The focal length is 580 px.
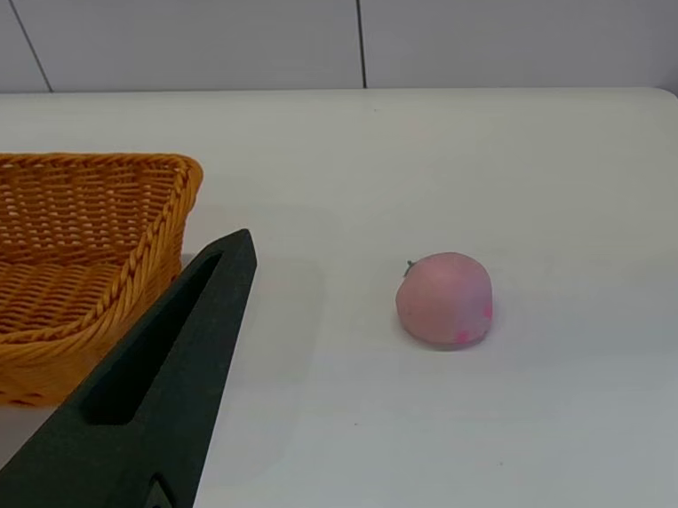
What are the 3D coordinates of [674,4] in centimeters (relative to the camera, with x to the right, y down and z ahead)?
(35.9, -26.9, 57.5)

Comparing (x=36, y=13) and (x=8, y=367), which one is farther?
(x=36, y=13)

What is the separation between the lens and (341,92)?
698mm

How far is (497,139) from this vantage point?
565mm

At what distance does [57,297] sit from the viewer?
0.440 m

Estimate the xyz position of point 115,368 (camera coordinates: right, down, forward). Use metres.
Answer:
(-0.032, 0.017, 0.090)

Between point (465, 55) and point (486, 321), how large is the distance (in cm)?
41.1

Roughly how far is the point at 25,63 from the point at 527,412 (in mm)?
741

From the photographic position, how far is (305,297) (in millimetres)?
414

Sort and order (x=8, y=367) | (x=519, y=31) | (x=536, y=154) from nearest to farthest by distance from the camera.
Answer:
1. (x=8, y=367)
2. (x=536, y=154)
3. (x=519, y=31)

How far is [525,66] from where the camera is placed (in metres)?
0.646

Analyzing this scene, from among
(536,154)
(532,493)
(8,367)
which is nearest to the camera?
(532,493)

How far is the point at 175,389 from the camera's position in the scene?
0.087 m

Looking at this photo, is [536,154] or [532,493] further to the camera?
[536,154]

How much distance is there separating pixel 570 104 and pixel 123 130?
0.497 meters

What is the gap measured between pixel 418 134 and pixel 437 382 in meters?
0.327

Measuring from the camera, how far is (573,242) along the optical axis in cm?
42.3

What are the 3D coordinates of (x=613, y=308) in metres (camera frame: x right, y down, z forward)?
(0.185, 0.037, 0.364)

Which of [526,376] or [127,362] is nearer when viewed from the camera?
[127,362]

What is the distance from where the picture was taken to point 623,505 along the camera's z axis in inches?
10.25

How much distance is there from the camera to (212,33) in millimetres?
694

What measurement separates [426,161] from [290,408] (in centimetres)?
29.8

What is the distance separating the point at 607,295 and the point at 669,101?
0.345 meters
